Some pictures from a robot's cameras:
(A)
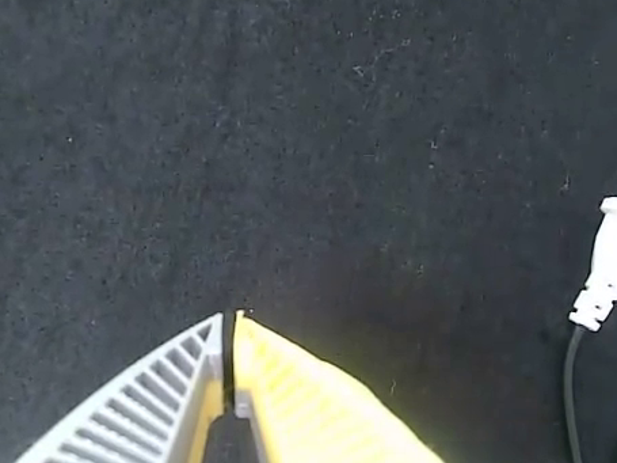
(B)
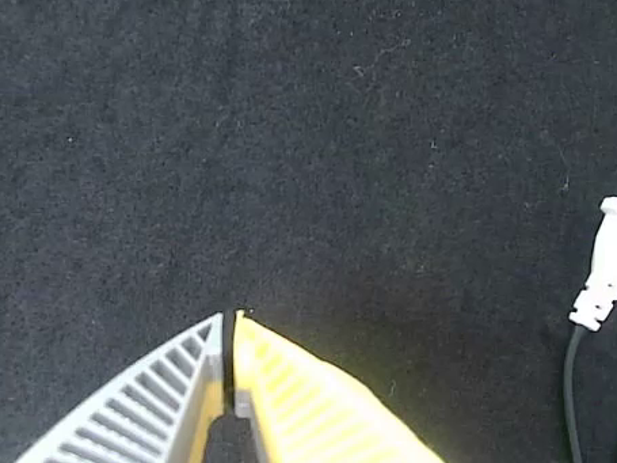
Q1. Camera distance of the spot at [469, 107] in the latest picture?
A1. 0.197 m

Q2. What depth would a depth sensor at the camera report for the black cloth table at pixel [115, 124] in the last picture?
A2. 0.181 m

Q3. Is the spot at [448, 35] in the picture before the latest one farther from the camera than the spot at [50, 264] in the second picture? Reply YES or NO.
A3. YES

